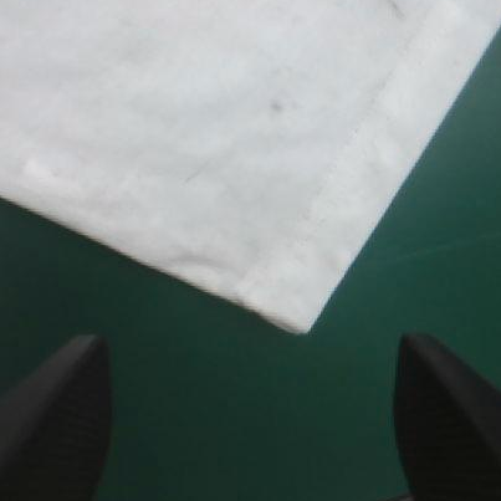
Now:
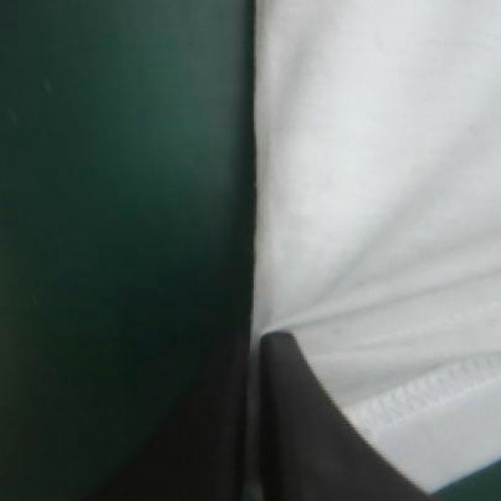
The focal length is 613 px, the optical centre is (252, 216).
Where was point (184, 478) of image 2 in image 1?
on the gripper
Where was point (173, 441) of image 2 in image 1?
on the gripper
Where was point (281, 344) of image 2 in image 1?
on the gripper
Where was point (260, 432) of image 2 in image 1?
on the gripper
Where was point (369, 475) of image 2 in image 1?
on the gripper
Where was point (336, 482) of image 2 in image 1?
on the gripper
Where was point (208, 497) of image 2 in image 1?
on the gripper
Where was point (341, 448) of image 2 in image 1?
on the gripper
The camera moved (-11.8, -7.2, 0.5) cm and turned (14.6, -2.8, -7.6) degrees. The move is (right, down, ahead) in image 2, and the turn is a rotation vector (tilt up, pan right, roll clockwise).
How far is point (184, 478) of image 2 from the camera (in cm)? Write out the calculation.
In image 1: it moves with the camera, so can't triangulate
Depth by eye ≈ 7.1 cm
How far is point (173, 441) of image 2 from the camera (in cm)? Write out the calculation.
In image 1: it moves with the camera, so can't triangulate
Depth by eye ≈ 8.0 cm
